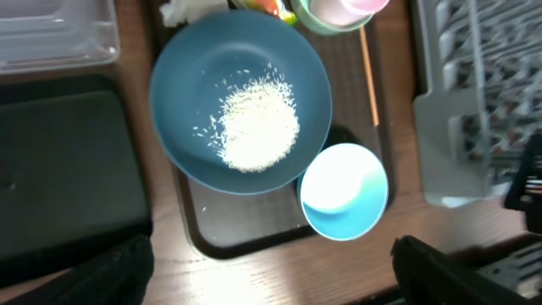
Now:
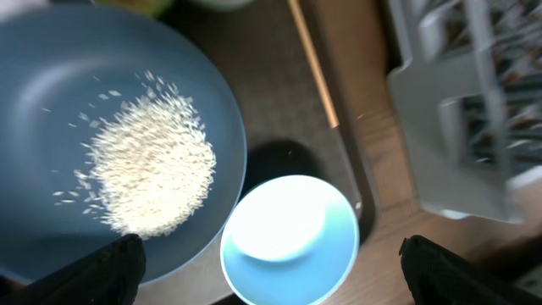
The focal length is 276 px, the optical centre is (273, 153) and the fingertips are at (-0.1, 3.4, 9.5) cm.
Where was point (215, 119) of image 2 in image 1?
[306, 101]
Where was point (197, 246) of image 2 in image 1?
[278, 183]
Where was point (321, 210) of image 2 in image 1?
[362, 177]
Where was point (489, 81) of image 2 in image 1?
[482, 106]
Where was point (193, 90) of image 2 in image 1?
[295, 79]
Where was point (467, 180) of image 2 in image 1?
[462, 172]
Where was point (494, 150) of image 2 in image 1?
[481, 151]
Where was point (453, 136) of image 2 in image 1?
[455, 142]
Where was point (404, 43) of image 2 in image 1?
[429, 78]
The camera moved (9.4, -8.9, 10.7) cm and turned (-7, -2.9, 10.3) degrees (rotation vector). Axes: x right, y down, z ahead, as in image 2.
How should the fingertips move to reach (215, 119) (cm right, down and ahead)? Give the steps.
Match in image 1: (306, 101)
Lens distortion: small
Corrected for the turn = (306, 101) rotated by (7, 2.9, -10.3) degrees = (308, 58)
Parallax in x = 308 − 215 = 93 px
Pixels from centre = 308 − 273 = 35 px
Depth = (focal length × move right − pixels from centre × move ahead) ÷ parallax = (276 × 9.4 − 35 × 10.7) ÷ 93 = (2594.4 − 374.5) ÷ 93 = 2219.9 ÷ 93 = 23.9 cm
Right of the camera = (x − centre x) × depth ÷ focal length = (215 − 273) × 23.9 ÷ 276 = -5.0 cm
Down from the camera = (y − centre y) × depth ÷ focal length = (119 − 153) × 23.9 ÷ 276 = -2.9 cm
From the fingertips = (right, down, depth) − fingertips = (-5.0, -2.9, 23.9) − (-0.1, 3.4, 9.5) = (-4.9, -6.3, 14.4) cm
If I closed now, would that point be between the fingertips? no
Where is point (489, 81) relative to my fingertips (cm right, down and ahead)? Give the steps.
Match in image 1: (482, 106)
Lens distortion: small
Corrected for the turn = (482, 106) rotated by (7, 2.9, -10.3) degrees = (497, 26)
Parallax in y = 26 − 81 = -55 px
Pixels from centre = 26 − 153 = -127 px
Depth = (focal length × move down − pixels from centre × move ahead) ÷ parallax = (276 × (-8.9) − (-127) × 10.7) ÷ (-55) = (-2456.4 − (-1358.9)) ÷ (-55) = -1097.5 ÷ (-55) = 20.0 cm
Right of the camera ≈ 15.9 cm
Down from the camera ≈ -5.3 cm
From the fingertips = (right, down, depth) − fingertips = (15.9, -5.3, 20.0) − (-0.1, 3.4, 9.5) = (16.0, -8.7, 10.5) cm
If I closed now, would that point be between the fingertips? no
